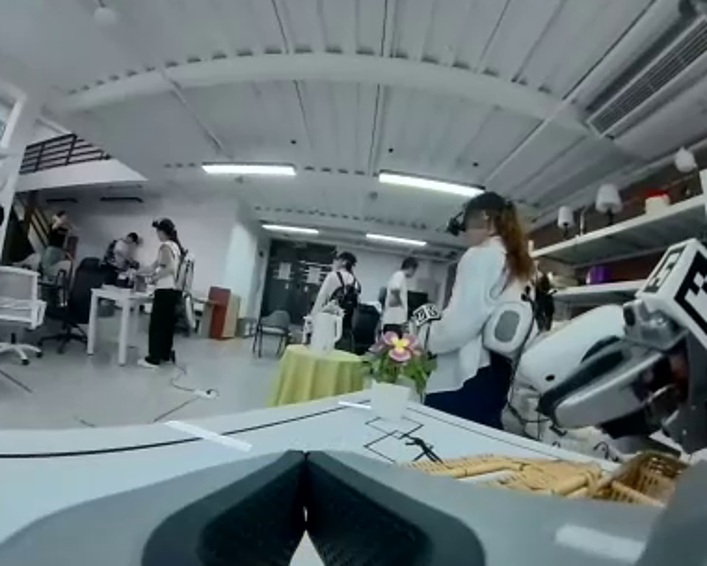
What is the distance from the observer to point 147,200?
4.46m

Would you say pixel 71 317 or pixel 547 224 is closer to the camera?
pixel 71 317

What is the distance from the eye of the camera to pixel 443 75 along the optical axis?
6.533 feet

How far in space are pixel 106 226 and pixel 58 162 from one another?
6.386ft

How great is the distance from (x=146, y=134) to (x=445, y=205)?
4.67 m

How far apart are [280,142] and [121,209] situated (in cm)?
370.6

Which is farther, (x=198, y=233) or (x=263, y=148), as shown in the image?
(x=198, y=233)

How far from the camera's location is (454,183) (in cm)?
320.8

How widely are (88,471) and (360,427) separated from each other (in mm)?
364

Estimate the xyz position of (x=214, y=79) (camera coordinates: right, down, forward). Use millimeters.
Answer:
(-1127, -1833, 2017)

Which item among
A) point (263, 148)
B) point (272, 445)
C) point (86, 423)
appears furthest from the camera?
point (263, 148)

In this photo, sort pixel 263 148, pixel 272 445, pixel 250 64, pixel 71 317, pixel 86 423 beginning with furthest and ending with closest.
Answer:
1. pixel 263 148
2. pixel 71 317
3. pixel 250 64
4. pixel 86 423
5. pixel 272 445

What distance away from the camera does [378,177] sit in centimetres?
408.1

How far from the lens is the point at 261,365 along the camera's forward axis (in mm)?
3641

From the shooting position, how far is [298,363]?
1586 millimetres

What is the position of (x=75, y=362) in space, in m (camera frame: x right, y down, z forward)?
(-2.827, 0.761, 1.957)

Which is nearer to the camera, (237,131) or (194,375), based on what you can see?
(194,375)

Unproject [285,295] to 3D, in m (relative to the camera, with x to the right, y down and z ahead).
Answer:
(-1.260, 0.216, 5.122)

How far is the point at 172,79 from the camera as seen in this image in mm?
1976

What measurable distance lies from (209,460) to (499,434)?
0.50 meters

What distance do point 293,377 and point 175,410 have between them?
43.23 inches

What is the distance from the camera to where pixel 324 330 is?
1.73 m

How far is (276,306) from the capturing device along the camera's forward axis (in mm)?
5154
